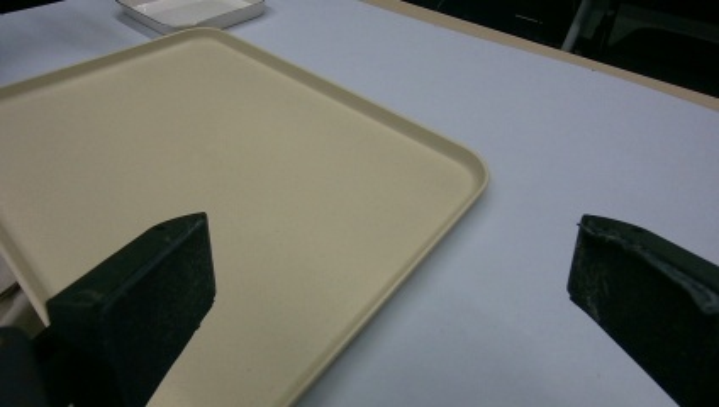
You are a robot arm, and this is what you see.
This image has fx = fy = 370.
Question: Give me the depth of pixel (584, 133). Write numbers in words.
Answer: Thirty-three centimetres

Question: Taking depth into account, what's the distance between pixel (584, 133) and pixel (46, 133)? Write numbers in words.
Answer: Forty-six centimetres

Question: Tell me how far into the scene pixel (105, 111) sits, measured from the camera. Write numbers in words.
Answer: Thirty-two centimetres

Question: Going by depth from the camera, is pixel (46, 133) the nearer one relative to pixel (284, 48)? Reply YES or NO.
Answer: YES

Question: What is the direct line distance between pixel (614, 138) and pixel (284, 48)? Write numbers in words.
Answer: Thirty-five centimetres

Question: From where this photo was taken, how far away is pixel (614, 138)? Write numbers in words.
Answer: Thirty-two centimetres

